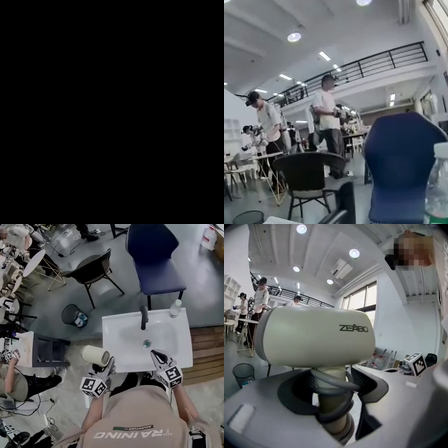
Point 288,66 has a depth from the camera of 7.3 m.
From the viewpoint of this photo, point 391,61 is 6.0 m away.
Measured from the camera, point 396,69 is 5.6 m away.
